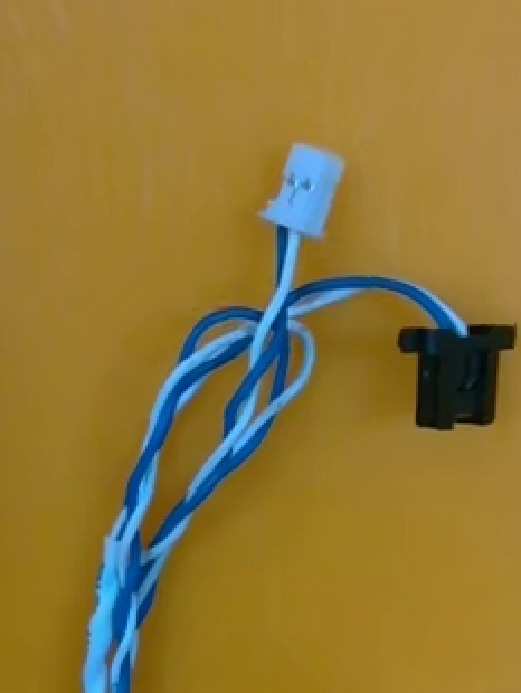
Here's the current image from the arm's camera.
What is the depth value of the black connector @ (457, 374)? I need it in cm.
Approximately 9.5 cm.
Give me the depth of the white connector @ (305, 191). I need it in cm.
Approximately 9.4 cm.
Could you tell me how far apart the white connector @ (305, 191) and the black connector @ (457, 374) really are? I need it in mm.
Approximately 24 mm.
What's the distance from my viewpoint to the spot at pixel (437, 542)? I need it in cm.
Approximately 10.2 cm.
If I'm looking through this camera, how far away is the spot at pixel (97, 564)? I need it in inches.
Approximately 4.0 in.
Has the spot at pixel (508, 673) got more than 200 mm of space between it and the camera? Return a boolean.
False
